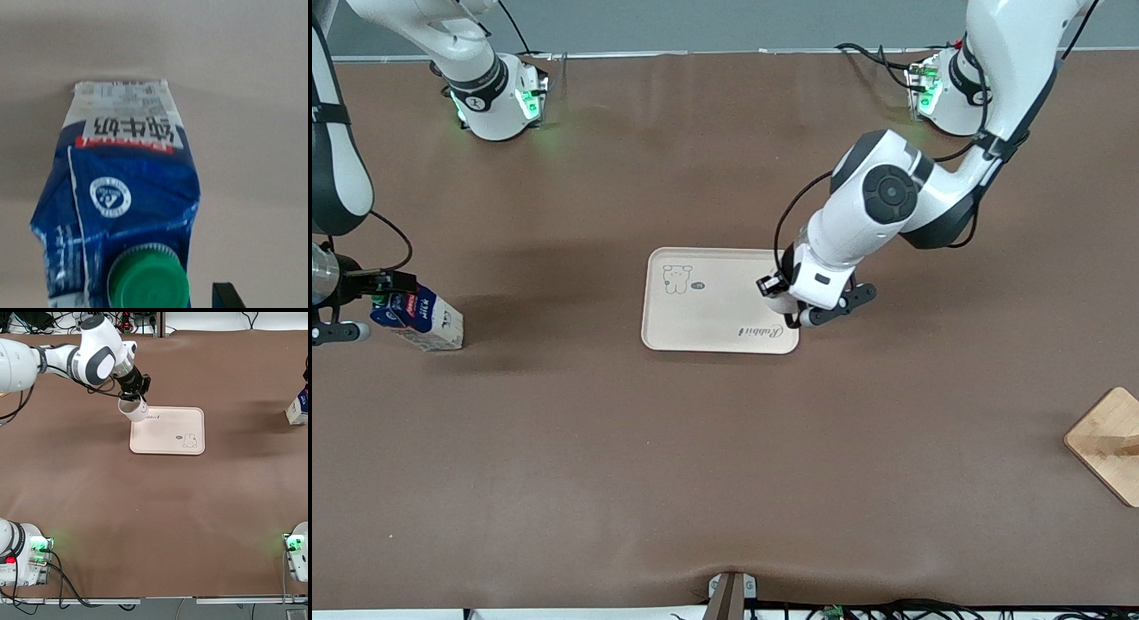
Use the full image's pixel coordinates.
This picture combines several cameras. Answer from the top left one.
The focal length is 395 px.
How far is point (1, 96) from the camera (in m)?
0.33
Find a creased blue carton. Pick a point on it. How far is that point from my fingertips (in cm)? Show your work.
Where the fingertips would meet: pixel (96, 290), depth ≈ 16.4 cm
Creased blue carton: pixel (121, 238), depth ≈ 14.4 cm
Ahead = object depth − fingertip depth = 14.4 − 16.4 = -2.0 cm
Right of the fingertips ≈ 1.1 cm
Down from the fingertips ≈ -2.6 cm
Straight-line distance = √(ahead² + right² + down²) = √((-2.0)² + 1.1² + (-2.6)²) = 3.5 cm
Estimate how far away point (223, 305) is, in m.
0.13
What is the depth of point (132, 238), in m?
0.14
